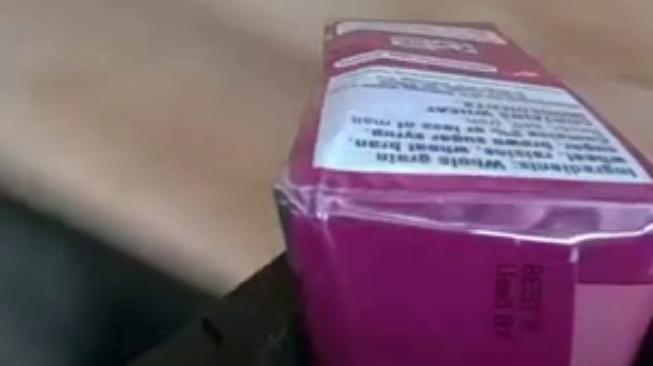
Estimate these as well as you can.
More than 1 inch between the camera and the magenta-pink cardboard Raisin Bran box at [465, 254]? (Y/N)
Y.
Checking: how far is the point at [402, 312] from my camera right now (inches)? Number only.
2.8
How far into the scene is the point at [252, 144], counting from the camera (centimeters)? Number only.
24.1
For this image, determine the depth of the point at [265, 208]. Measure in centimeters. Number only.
24.9
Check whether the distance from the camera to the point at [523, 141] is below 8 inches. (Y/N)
Y.
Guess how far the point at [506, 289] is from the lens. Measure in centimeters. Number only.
6.9
